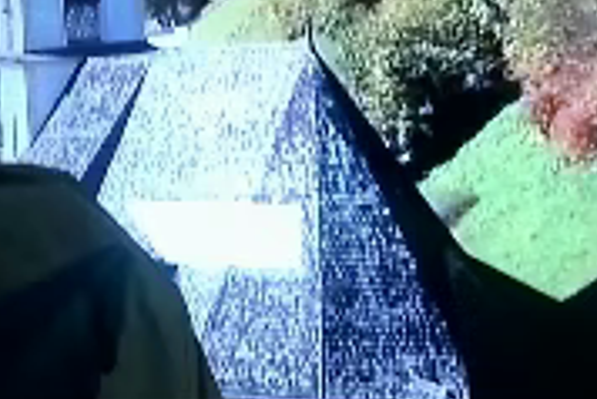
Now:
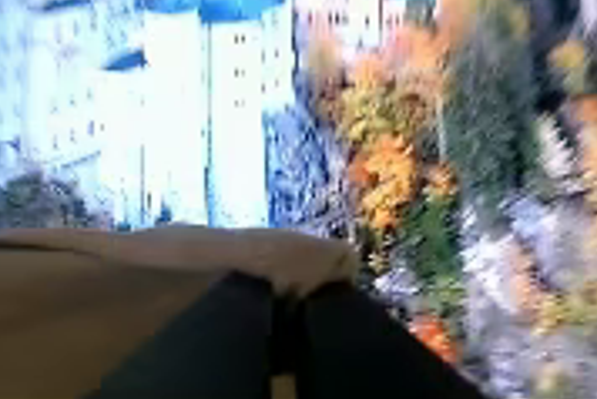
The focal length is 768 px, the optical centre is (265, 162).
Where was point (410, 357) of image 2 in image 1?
on the gripper
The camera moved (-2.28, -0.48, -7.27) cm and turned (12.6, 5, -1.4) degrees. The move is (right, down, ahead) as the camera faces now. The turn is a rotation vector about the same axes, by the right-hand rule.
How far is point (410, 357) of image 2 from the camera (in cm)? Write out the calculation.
Match in image 1: it moves with the camera, so can't triangulate
Depth by eye: about 11.0 cm
